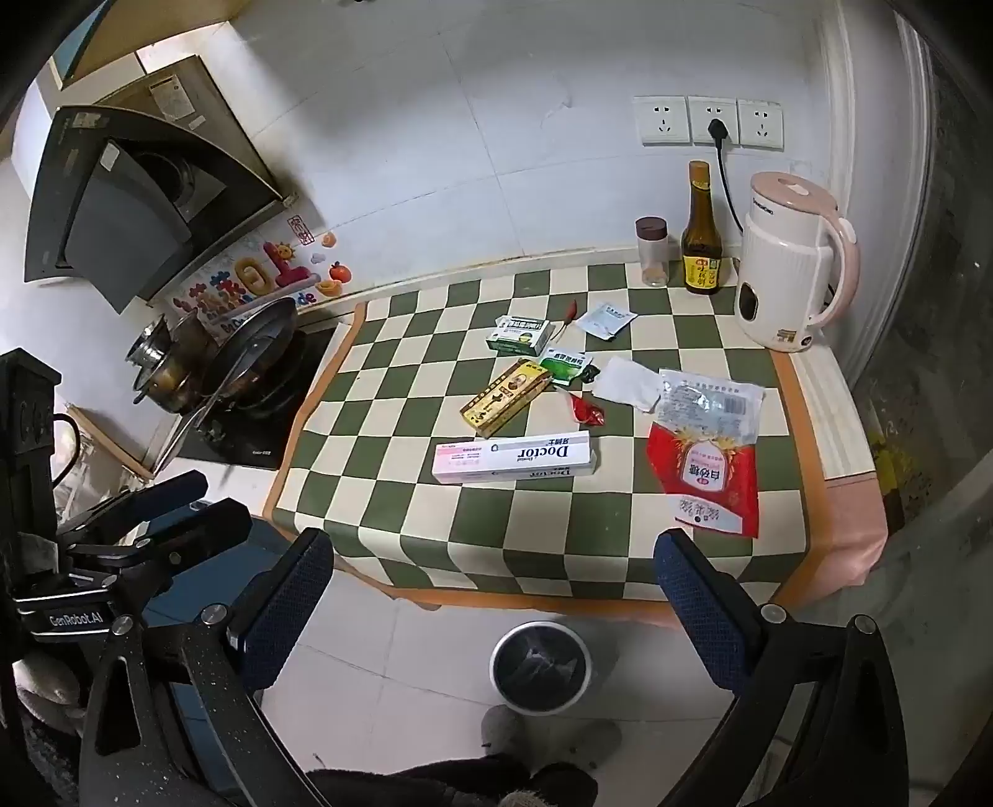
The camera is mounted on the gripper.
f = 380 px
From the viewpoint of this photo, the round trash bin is 94.9 centimeters away.
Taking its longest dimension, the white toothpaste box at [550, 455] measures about 21.4 centimeters.
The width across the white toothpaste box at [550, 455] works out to 5.3 centimeters.
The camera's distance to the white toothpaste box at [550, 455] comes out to 46.9 centimeters.
